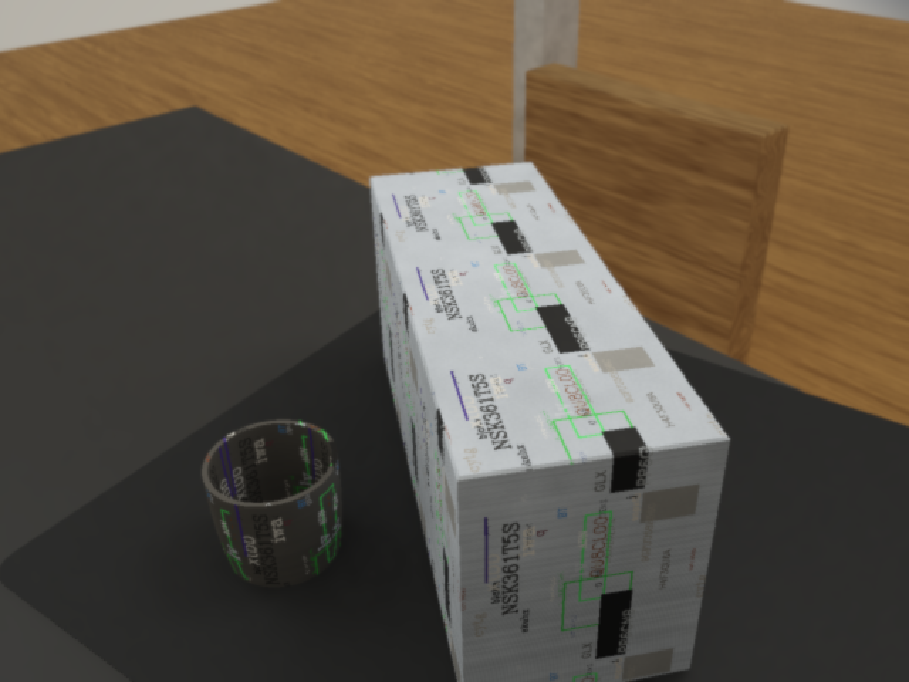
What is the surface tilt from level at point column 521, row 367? 0°
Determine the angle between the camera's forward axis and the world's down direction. 58°
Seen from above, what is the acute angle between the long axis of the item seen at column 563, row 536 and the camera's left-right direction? 79°
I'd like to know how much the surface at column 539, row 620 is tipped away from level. 90°
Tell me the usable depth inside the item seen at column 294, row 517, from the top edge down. 39 millimetres
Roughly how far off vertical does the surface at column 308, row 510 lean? 1°
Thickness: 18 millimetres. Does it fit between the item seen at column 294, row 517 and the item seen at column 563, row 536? Yes
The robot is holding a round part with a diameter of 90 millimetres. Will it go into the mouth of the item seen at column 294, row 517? No
